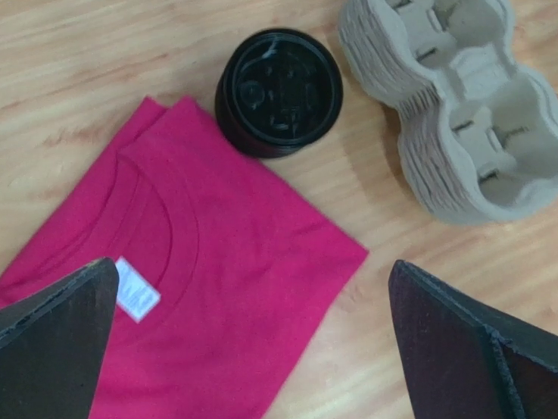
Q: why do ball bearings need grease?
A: Grease reduces friction and wear between the balls and races, and helps keep out dirt and moisture.
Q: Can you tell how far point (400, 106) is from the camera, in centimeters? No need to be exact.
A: 40
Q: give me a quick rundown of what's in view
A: A folded bright pink shirt lies on a light wood-grain surface, with a round black object touching its edge. A stack of grey moulded pulp carriers sits at the upper right. Two dark gripper fingers reach in from the bottom left and bottom right.
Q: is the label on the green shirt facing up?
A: The shirt is pink, not green; its label is visible.
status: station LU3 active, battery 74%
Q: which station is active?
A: LU3
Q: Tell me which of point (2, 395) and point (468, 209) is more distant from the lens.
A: point (468, 209)
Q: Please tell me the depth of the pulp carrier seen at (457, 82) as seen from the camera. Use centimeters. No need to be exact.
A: 36
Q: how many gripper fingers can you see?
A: There are two gripper fingers in view.
